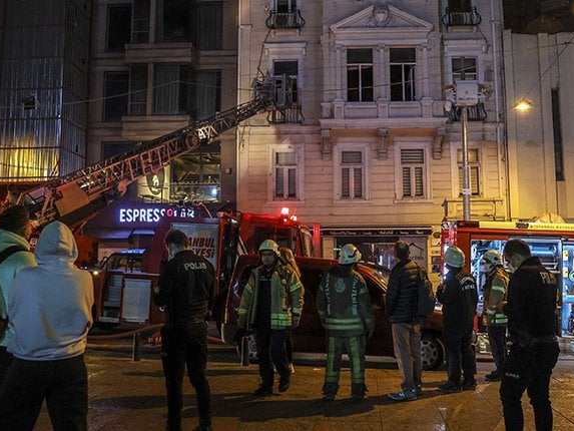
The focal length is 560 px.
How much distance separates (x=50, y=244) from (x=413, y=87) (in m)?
16.9

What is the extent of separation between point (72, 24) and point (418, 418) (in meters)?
19.4

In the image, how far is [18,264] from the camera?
12.8 feet

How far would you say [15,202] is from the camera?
1391 centimetres

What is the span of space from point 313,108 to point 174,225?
373 inches

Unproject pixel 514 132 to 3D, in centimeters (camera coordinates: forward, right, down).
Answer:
(1865, 773, -281)

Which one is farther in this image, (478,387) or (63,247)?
(478,387)

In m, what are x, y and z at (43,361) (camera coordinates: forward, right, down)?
(3.20, -1.37, 0.82)

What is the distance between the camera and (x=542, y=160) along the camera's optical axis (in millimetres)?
18552

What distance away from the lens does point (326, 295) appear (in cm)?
642

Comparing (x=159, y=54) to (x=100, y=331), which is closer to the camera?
(x=100, y=331)

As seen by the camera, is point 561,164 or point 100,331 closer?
point 100,331

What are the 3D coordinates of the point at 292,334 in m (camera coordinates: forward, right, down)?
(8.68, 0.08, 1.85)

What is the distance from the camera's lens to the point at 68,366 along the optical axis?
129 inches

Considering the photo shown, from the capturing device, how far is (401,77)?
1872 centimetres

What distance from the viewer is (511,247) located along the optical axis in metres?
4.68

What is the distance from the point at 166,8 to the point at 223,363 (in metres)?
16.0

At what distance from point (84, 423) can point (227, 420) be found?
2.52 meters

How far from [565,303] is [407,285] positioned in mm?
7235

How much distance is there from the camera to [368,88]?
18.8 metres

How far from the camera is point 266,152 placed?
19.2m

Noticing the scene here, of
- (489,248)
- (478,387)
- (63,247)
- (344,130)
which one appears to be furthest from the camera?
(344,130)

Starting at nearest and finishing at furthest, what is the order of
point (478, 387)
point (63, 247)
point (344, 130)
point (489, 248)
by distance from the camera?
point (63, 247) < point (478, 387) < point (489, 248) < point (344, 130)
